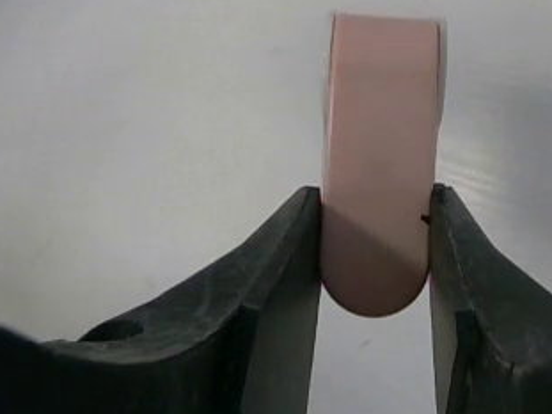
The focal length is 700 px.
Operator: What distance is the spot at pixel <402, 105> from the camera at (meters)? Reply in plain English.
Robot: From the lens, the spot at pixel <402, 105> is about 0.13 m away.
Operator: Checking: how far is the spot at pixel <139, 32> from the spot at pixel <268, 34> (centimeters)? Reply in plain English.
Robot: A straight line from the spot at pixel <139, 32> to the spot at pixel <268, 34> would be 13 cm long.
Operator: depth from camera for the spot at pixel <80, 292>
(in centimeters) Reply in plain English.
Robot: Relative to the camera, the spot at pixel <80, 292> sits at a depth of 49 cm.
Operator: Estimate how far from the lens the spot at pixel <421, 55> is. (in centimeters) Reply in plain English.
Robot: The z-distance from the camera to the spot at pixel <421, 55> is 13 cm.
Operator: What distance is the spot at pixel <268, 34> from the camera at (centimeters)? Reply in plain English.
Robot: In camera coordinates, the spot at pixel <268, 34> has a depth of 41 cm.
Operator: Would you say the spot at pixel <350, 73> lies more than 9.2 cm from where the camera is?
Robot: Yep.
